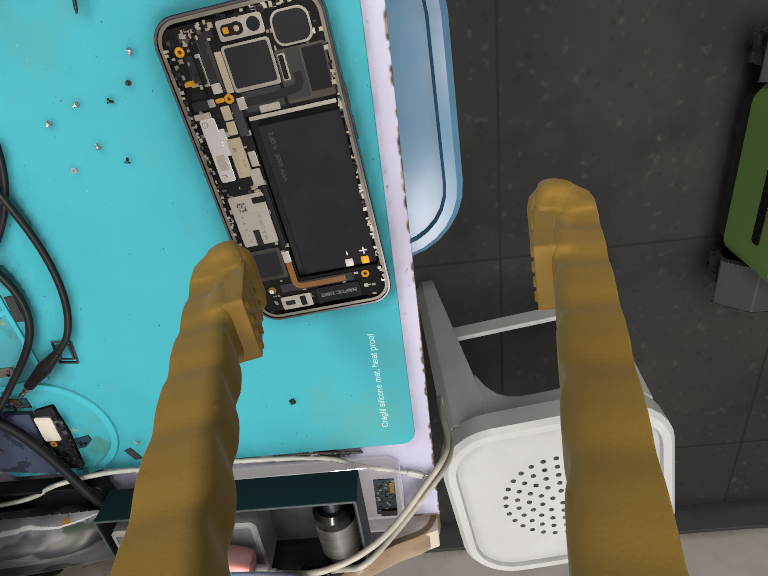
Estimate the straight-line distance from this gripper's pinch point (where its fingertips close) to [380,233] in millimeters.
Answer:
99

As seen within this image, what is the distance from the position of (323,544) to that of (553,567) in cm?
130.6

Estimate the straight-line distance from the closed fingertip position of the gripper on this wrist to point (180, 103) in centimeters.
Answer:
12.7

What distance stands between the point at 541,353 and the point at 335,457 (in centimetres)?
98.9

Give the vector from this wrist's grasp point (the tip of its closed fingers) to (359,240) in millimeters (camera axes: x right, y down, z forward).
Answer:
(-14, -11, 95)

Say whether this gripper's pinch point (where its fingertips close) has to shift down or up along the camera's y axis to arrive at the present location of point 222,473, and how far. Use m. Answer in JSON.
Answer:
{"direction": "down", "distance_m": 0.044}

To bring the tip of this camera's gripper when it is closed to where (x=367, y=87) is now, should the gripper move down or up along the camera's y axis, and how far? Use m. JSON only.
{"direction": "up", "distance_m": 0.074}

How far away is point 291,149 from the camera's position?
0.806ft

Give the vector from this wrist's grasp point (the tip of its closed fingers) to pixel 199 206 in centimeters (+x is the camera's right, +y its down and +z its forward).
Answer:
(-9.1, -2.7, 9.3)

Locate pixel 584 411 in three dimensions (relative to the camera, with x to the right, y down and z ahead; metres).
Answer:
(0.030, 0.018, 0.081)

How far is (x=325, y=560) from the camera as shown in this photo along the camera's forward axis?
361 millimetres

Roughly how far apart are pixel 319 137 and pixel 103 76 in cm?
9.5

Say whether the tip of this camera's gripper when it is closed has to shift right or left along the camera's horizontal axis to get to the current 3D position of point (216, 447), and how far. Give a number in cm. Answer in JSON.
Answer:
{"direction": "left", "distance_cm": 3.1}

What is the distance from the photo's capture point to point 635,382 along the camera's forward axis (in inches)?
3.33

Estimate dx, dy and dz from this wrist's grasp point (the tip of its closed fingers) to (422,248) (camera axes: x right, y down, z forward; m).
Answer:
(0.042, -0.032, 0.453)

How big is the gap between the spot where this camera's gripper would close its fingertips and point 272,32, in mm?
113

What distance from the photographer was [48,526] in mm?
350

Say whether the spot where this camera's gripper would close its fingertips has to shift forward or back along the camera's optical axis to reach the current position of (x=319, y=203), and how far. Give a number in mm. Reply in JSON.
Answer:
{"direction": "forward", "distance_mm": 86}

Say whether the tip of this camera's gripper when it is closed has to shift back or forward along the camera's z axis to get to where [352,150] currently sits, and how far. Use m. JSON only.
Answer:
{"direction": "forward", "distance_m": 0.077}

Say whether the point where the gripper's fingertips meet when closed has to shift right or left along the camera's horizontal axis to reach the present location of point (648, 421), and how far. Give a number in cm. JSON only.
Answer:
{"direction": "right", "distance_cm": 3.5}
